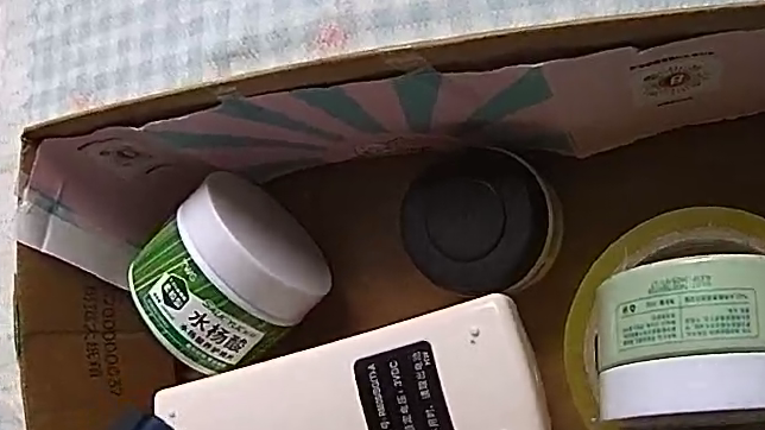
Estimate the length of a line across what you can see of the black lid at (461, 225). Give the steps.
Actual size ≈ 5.3 cm
Edge pixels: (402, 237), (546, 208)
Size in the image = √((546 - 402)² + (237 - 208)²) = 147 px
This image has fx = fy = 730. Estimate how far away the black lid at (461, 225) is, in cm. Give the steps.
Distance = focal length × actual size / size in the image = 730 × 5.3 / 147 = 26.3 cm
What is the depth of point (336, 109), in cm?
24.8
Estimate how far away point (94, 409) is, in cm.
27.5
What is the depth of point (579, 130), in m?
0.255
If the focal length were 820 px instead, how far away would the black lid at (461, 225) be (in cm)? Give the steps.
Distance = focal length × actual size / size in the image = 820 × 5.3 / 147 = 29.6 cm
